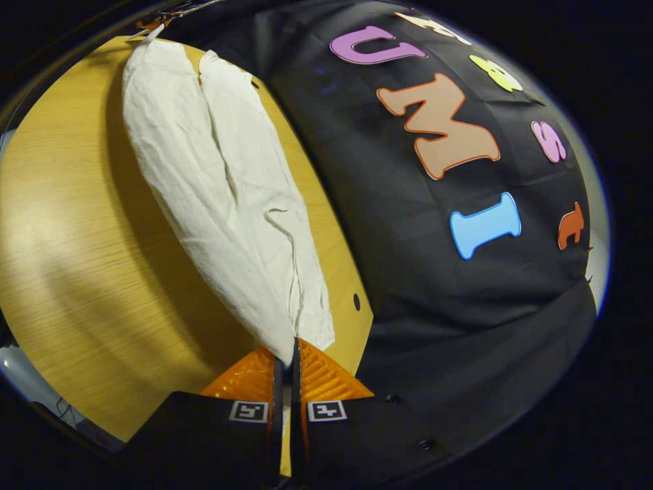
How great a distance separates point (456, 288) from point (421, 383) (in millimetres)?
402

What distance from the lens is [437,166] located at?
57.4 centimetres

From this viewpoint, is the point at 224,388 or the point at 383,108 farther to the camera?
the point at 383,108

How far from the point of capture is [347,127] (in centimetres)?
64.0

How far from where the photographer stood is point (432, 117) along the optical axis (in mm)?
520

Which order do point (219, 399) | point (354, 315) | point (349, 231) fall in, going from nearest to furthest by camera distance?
1. point (219, 399)
2. point (354, 315)
3. point (349, 231)

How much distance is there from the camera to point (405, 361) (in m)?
0.72

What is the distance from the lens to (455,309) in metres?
0.65

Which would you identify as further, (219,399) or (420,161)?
(420,161)

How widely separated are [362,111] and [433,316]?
2.695 feet

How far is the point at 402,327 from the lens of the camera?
71.4 cm

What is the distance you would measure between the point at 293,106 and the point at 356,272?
756 mm

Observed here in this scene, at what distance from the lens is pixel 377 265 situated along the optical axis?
27.48 inches

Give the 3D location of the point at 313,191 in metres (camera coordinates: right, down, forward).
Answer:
(-0.032, -0.174, 0.614)

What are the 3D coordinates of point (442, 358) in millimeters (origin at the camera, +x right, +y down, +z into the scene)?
(482, 487, 664)

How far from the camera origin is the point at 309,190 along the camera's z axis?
58.8 cm

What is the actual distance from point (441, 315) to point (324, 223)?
547 millimetres

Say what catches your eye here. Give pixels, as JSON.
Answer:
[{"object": "trousers", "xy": [217, 197]}, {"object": "bench", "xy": [53, 259]}]
